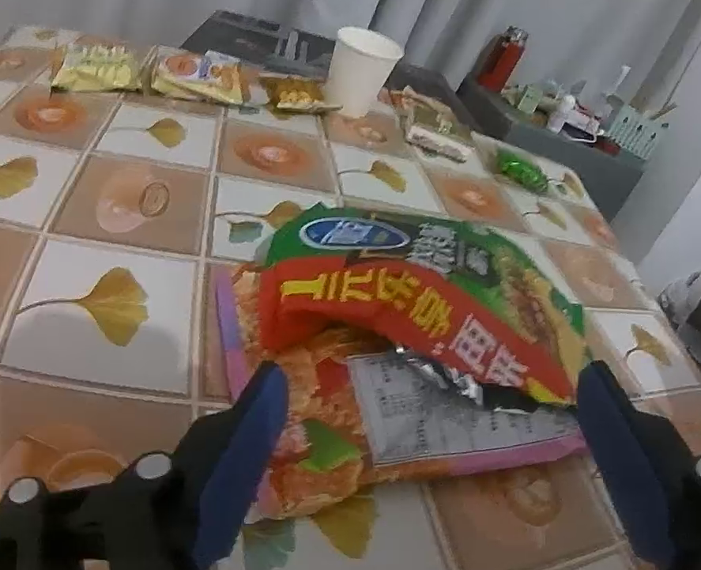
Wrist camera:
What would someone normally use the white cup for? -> It is normally used for holding a drink.
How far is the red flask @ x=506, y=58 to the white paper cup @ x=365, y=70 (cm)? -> 90.5 cm
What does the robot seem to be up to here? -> It seems to be reaching for the packets lying on the table between its gripper fingers.
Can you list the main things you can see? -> I can see several snack packets, a white cup, a patterned tablecloth, a red bottle, a side surface with small items, pale curtains and two dark gripper fingers.
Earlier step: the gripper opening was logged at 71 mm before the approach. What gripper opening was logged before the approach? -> The gripper opening was logged at 71 mm.
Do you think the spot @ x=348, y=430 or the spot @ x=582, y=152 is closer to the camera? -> The spot @ x=348, y=430
